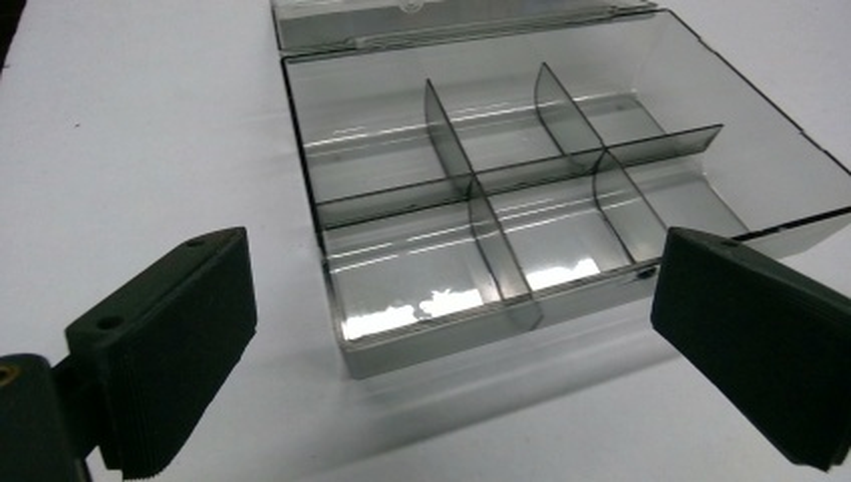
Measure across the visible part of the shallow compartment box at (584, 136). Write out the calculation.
Actual size: about 19.0 cm
Edges: (309, 191), (768, 100)
Size in the image = sqrt((768 - 309)^2 + (191 - 100)^2) = 468 px
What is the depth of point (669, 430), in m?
0.141
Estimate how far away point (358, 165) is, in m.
0.198
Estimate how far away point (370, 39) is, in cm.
18.0
